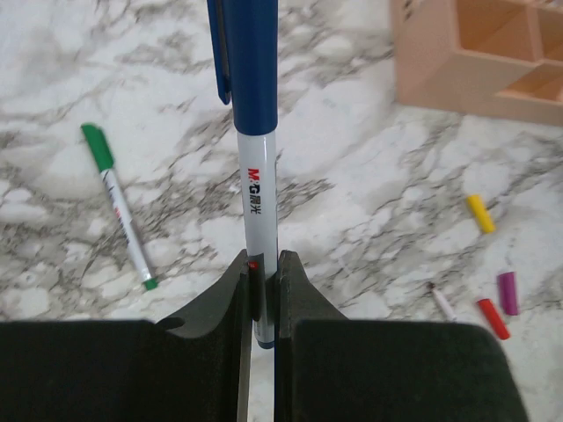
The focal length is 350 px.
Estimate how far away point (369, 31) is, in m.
0.364
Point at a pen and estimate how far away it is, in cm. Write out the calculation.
Pixel: (94, 136)
Endpoints: (90, 124), (153, 288)
Size in the image = √((153 - 90)² + (288 - 124)²) = 176 px
Real size ≈ 13.9 cm
Depth = focal length · real size / size in the image = 350 · 13.9 / 176 = 27.6 cm
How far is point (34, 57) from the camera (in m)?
0.281
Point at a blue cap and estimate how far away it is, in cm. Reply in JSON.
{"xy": [243, 25], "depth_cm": 7.0}
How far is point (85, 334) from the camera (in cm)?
3.4
